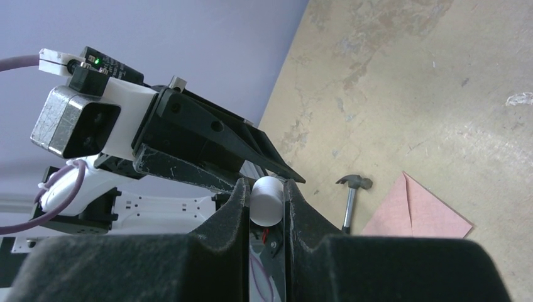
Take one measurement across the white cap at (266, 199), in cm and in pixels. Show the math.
Actual size ~ 2.8 cm
Edges: (266, 176), (266, 226)
Size in the image = 226 - 176 = 50 px
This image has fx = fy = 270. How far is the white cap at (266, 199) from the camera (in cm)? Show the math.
Depth = focal length * actual size / size in the image = 270 * 2.8 / 50 = 15.1 cm
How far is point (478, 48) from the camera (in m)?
0.322
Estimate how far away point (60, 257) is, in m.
0.033
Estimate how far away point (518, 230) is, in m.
0.266
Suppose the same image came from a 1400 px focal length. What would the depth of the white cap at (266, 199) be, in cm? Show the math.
Depth = focal length * actual size / size in the image = 1400 * 2.8 / 50 = 78.4 cm
